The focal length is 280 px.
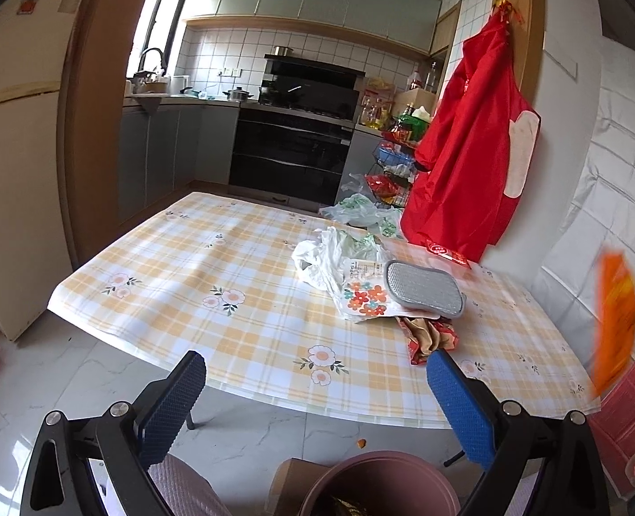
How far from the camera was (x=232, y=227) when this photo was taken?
643mm

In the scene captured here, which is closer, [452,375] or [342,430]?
[452,375]

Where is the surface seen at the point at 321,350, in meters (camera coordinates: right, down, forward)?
(0.006, 0.132, 0.380)

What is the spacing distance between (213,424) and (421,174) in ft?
3.747

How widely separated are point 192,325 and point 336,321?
8.96 inches

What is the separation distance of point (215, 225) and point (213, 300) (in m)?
0.280

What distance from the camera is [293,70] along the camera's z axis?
6.829ft

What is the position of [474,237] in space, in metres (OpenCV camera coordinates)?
(0.502, -0.070, 0.776)

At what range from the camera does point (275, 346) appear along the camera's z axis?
0.367 metres

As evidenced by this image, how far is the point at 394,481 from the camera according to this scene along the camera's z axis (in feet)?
1.184

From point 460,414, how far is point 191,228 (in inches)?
25.07

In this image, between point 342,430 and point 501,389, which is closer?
point 501,389

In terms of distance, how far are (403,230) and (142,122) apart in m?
1.497

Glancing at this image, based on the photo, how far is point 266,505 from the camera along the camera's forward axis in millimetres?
434

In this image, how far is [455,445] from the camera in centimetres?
71.9

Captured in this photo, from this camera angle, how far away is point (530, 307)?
2.215ft

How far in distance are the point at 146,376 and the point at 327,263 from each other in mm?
727

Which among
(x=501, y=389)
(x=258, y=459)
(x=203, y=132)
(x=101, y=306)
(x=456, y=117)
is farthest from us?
(x=203, y=132)

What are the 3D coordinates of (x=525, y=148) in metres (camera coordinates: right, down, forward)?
(0.611, -0.332, 0.592)

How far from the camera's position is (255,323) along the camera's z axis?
1.299 ft

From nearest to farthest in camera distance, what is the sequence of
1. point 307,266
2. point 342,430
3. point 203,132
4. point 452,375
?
point 452,375, point 307,266, point 342,430, point 203,132

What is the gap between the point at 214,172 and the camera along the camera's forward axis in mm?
2128

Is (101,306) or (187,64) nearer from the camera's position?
(101,306)
